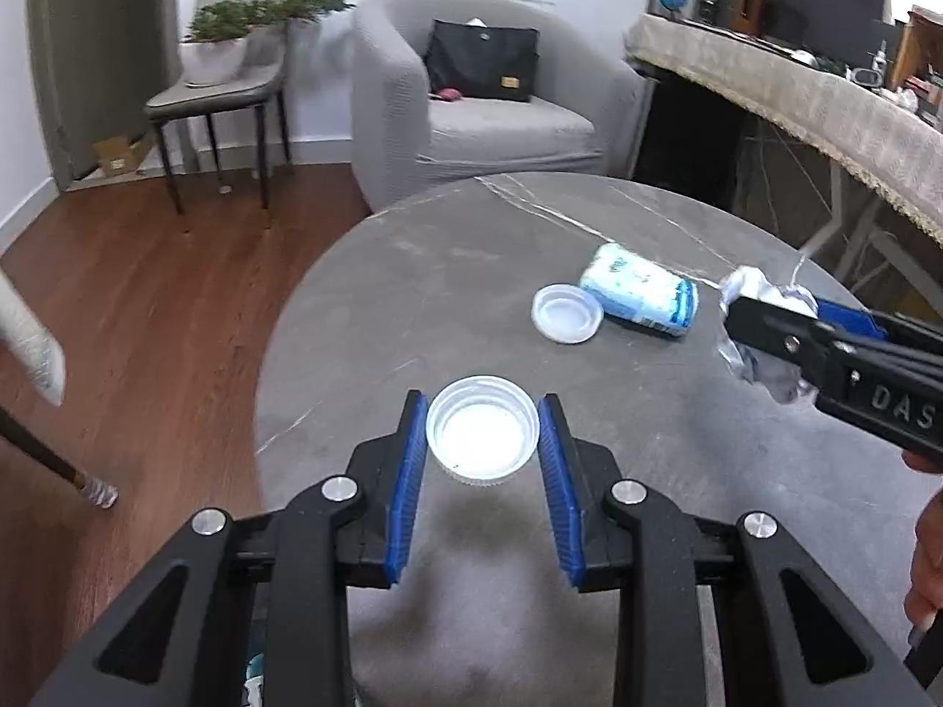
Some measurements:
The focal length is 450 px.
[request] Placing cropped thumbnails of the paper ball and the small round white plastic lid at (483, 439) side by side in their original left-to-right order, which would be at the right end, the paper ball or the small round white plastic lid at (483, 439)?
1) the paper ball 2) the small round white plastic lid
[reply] 1) the paper ball
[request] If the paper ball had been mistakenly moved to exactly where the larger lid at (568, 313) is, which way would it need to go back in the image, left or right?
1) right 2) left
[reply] 1) right
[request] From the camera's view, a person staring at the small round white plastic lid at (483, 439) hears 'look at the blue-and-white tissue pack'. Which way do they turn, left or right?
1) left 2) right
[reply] 2) right
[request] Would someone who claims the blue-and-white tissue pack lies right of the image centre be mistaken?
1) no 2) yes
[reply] 1) no
